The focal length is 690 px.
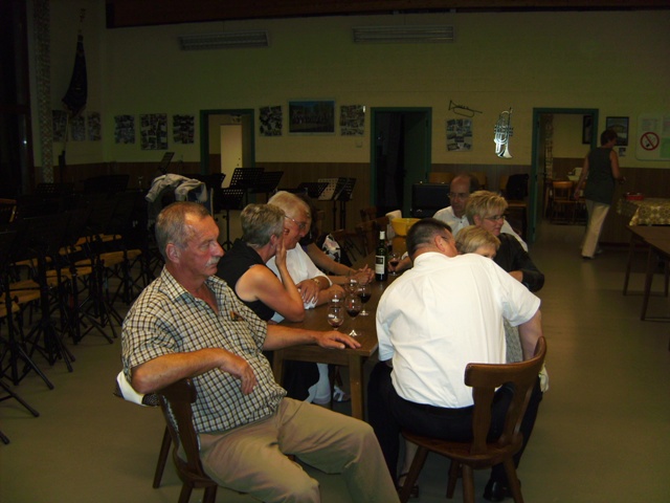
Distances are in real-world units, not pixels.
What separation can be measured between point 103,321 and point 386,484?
397 cm

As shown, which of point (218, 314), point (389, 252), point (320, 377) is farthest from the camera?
point (389, 252)

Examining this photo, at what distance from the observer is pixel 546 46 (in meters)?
10.9

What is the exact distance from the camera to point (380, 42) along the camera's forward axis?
11.4 metres

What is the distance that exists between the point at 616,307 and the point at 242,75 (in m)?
7.84

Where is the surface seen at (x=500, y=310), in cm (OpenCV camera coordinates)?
(62, 22, 256)

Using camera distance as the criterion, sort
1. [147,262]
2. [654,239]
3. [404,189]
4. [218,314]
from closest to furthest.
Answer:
1. [218,314]
2. [654,239]
3. [147,262]
4. [404,189]

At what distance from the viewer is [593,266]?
9.01 metres

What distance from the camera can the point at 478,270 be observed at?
8.20ft

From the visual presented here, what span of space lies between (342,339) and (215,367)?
2.39ft

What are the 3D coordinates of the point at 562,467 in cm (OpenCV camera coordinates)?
(112, 106, 338)

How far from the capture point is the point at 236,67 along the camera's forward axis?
12.1 m

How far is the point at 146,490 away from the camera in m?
3.15

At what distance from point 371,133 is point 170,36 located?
4066 mm

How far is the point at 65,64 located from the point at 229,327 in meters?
10.0

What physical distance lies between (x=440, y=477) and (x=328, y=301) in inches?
39.7

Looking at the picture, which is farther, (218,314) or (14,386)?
(14,386)

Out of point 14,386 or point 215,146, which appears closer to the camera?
point 14,386

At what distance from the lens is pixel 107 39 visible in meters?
12.4

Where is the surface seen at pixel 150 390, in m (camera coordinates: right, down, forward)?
(-0.57, 0.43, 2.11)

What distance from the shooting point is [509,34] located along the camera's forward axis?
36.0 feet

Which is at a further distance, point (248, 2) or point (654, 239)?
point (248, 2)

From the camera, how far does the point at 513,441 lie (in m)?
2.53
